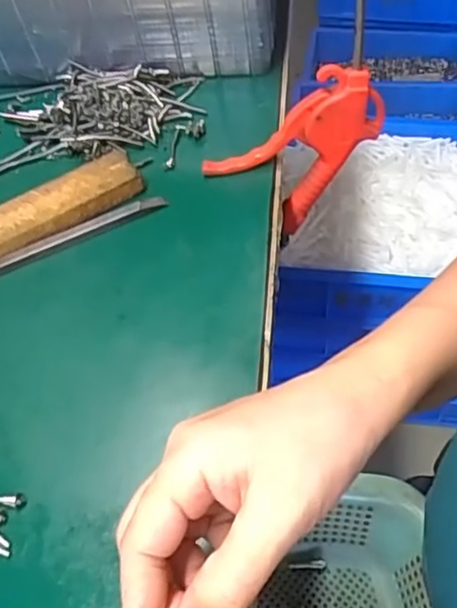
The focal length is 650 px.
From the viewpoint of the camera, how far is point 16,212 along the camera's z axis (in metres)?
0.43

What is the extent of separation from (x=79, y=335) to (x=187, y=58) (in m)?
0.23

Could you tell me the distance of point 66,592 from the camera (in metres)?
0.32

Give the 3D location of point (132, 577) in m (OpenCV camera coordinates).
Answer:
(-0.034, 0.098, 0.241)

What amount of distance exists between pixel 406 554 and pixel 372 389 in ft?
0.64

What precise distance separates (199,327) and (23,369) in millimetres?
105

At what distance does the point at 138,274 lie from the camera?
418mm

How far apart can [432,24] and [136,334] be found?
4.455ft

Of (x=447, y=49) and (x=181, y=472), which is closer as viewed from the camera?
(x=181, y=472)

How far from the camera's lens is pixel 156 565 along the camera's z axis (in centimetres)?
24.2

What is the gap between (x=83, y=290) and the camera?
0.41 m

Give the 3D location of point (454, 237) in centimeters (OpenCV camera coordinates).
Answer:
(29.1, -8.5, 82.0)

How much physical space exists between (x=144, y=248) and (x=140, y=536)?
222mm

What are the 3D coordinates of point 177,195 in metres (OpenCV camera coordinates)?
(-0.035, -0.076, 0.449)

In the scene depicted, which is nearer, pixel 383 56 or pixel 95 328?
pixel 95 328

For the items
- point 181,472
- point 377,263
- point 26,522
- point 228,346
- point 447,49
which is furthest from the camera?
point 447,49

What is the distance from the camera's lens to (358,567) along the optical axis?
43.5 centimetres

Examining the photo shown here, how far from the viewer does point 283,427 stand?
246mm

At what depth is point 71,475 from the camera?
351mm

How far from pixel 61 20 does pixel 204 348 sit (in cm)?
26.7

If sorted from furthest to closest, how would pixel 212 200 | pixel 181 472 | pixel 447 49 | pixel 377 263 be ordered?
pixel 447 49, pixel 377 263, pixel 212 200, pixel 181 472

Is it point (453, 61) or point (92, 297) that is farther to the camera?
point (453, 61)

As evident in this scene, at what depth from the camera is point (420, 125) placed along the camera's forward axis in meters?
0.90
